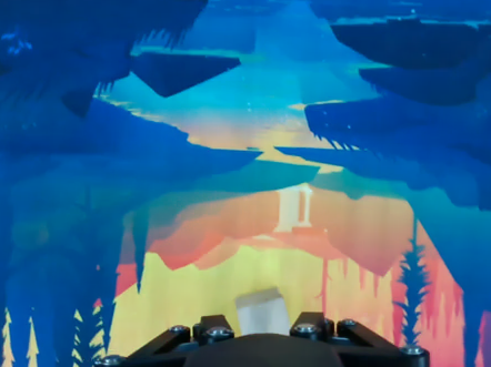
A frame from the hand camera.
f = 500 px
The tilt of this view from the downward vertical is 2 deg.
